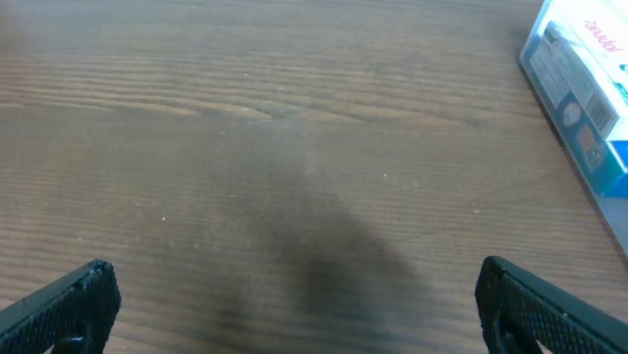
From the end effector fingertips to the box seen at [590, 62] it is 29.8 centimetres.
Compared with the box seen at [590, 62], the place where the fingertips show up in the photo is lower.
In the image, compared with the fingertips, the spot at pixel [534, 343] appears lower.
